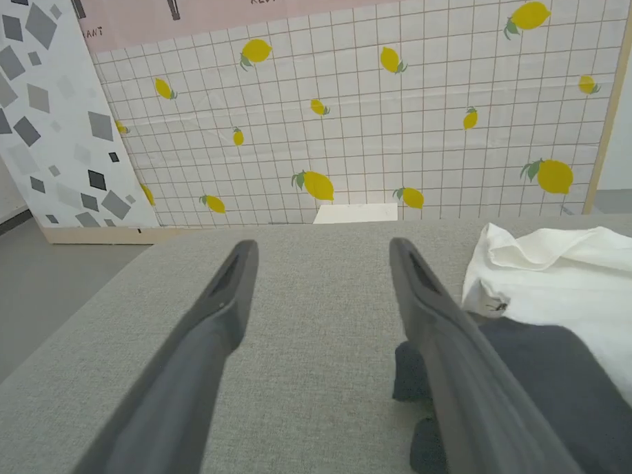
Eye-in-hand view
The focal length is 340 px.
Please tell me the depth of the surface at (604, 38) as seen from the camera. about 0.671 meters
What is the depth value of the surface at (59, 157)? about 1.099 meters
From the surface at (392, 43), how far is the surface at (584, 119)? about 0.475 meters
